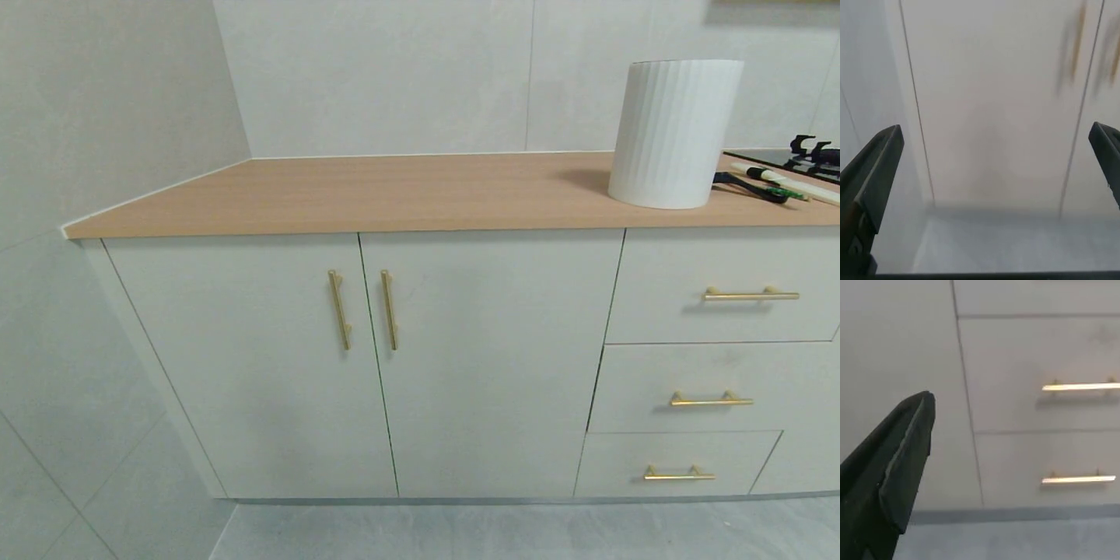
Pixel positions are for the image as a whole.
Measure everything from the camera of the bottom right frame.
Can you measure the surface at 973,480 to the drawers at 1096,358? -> 37.3 cm
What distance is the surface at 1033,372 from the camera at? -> 62.0 cm
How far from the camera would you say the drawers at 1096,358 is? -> 59.5 cm
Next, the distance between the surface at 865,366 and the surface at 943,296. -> 18.8 cm
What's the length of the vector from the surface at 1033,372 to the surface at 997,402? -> 9.0 cm
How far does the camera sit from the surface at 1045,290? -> 53.3 cm
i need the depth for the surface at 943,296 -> 54.9 cm
